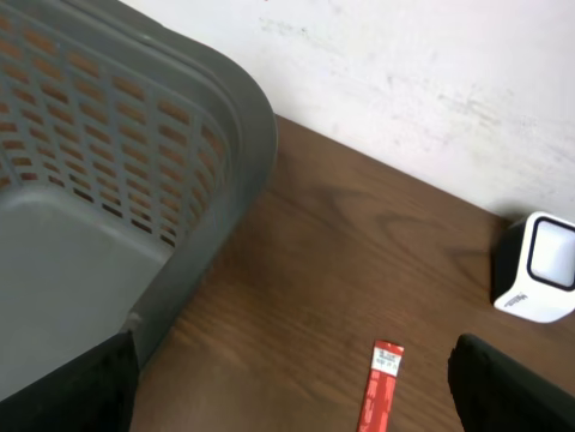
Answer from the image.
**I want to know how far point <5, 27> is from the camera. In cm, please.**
It's about 27.9 cm away.

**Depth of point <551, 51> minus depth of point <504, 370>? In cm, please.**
32.1 cm more distance.

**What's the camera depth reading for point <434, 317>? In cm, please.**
Roughly 49.1 cm from the viewpoint.

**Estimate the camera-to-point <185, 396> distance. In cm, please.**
Estimated at 39.0 cm.

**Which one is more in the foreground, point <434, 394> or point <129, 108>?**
Point <129, 108> is closer.

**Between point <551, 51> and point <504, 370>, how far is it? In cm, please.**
Approximately 44.3 cm.

